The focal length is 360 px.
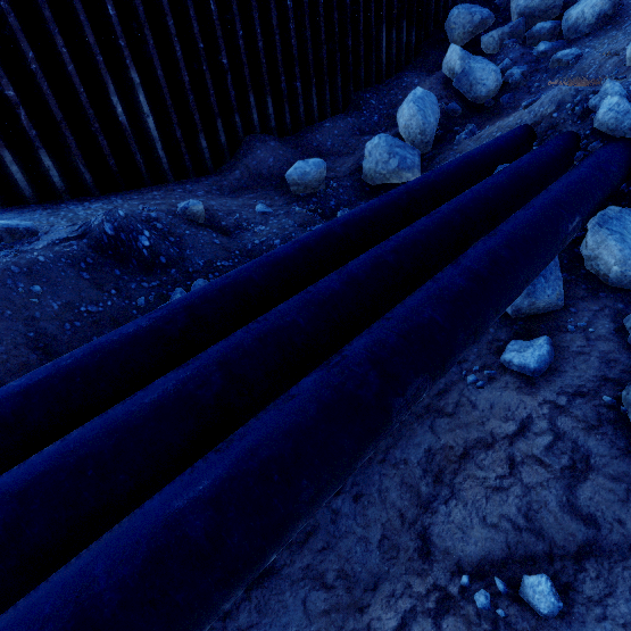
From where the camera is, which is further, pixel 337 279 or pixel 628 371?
pixel 628 371

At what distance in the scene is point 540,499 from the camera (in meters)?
2.94

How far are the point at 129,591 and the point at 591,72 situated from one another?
12.3m

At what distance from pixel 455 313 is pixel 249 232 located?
4586 mm

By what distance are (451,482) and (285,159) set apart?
7760 millimetres

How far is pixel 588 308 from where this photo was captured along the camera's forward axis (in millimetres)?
4366

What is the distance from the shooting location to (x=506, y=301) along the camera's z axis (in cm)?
324

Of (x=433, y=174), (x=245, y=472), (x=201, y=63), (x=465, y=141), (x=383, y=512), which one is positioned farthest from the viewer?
(x=465, y=141)

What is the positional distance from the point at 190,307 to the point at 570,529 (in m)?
3.58

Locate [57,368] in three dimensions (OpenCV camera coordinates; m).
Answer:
(-1.90, 0.39, 2.74)

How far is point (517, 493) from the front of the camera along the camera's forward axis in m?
3.03

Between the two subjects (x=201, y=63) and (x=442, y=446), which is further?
(x=201, y=63)

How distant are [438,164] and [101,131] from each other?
681cm

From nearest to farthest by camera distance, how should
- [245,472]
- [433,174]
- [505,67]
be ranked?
[245,472], [433,174], [505,67]

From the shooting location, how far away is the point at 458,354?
284cm

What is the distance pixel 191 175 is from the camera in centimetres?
836

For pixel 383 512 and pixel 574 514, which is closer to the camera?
pixel 574 514

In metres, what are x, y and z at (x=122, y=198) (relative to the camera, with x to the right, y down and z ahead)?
(-3.63, -2.21, 6.99)

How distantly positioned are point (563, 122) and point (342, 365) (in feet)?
23.5

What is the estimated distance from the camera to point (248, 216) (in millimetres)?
6964

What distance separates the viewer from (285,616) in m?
3.01

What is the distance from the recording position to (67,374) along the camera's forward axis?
8.89 ft

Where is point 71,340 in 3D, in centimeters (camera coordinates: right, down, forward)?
(-292, 30, 445)
